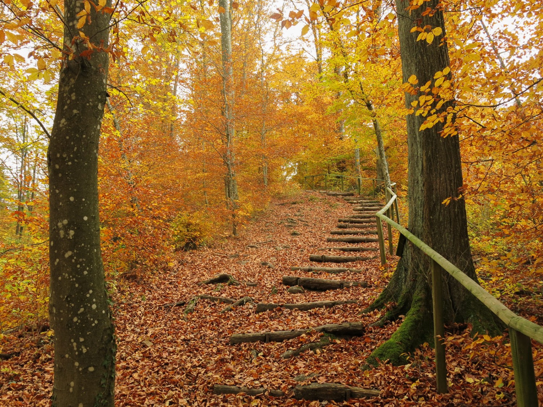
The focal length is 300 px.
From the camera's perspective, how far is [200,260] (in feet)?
30.9

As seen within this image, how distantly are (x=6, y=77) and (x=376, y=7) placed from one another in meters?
9.68

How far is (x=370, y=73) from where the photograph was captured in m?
11.2

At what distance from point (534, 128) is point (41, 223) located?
7465 millimetres

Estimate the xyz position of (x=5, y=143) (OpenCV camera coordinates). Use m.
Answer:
(-11.79, -2.66, 13.41)

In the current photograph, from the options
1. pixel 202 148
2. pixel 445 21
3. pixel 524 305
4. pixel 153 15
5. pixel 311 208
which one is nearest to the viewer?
pixel 524 305

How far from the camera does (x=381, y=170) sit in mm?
17000

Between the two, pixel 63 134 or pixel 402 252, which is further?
pixel 402 252

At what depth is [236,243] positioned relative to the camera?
1141 centimetres

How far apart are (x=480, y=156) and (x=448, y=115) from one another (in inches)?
70.5

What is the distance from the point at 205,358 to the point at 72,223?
2812 mm

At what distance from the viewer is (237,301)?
604cm

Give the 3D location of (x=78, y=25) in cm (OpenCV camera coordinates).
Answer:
(-150, -139, 235)

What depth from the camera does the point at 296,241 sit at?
11102 mm

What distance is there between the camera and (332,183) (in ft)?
73.1

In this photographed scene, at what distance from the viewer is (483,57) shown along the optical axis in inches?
172

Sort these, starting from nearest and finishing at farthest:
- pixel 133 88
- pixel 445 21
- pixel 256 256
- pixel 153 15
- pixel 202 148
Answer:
pixel 445 21
pixel 153 15
pixel 133 88
pixel 256 256
pixel 202 148

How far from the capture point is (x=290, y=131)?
18719 mm

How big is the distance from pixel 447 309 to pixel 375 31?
3.73 m

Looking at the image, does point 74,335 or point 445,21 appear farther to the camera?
point 445,21

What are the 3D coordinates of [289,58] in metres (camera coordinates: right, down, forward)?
(1.15, -9.30, 19.38)

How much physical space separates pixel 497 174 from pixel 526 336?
350cm

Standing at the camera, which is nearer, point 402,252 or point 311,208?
point 402,252
